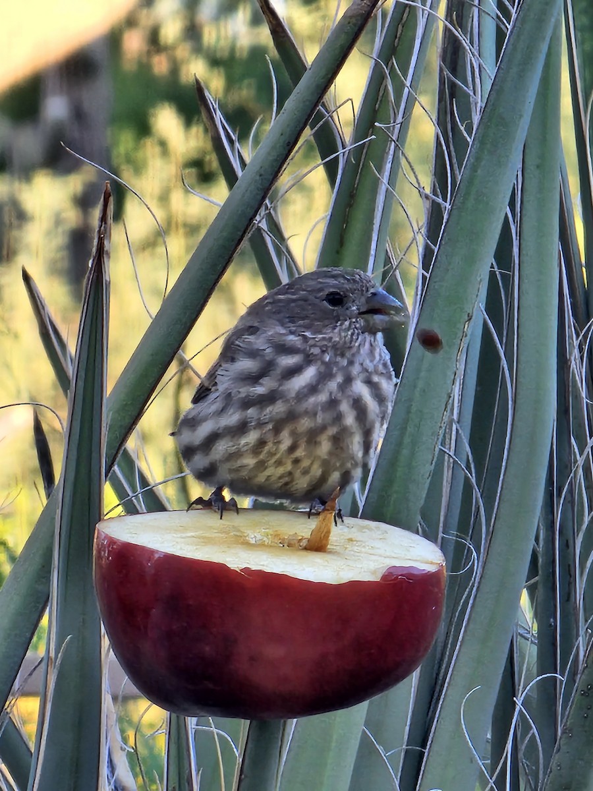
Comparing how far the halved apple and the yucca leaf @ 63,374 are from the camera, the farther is the yucca leaf.
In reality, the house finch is 5.1 cm wide.
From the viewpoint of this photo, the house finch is 36.8 cm away.
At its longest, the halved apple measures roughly 6.6 cm.
